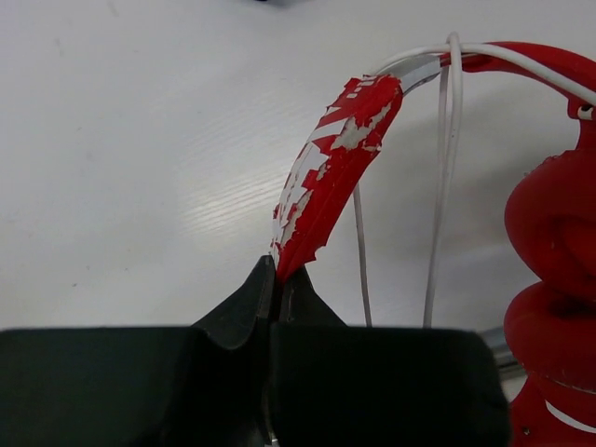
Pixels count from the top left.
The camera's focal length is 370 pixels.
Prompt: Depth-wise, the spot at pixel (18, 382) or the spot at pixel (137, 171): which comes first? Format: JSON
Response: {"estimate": "spot at pixel (18, 382)"}

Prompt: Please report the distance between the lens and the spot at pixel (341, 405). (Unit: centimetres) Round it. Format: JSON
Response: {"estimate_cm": 3}

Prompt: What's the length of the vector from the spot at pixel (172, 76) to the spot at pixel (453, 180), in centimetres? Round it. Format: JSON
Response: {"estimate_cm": 26}

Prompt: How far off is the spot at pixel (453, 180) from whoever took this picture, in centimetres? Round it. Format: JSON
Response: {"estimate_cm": 29}

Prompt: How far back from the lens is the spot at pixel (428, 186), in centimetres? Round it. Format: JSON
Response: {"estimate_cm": 30}

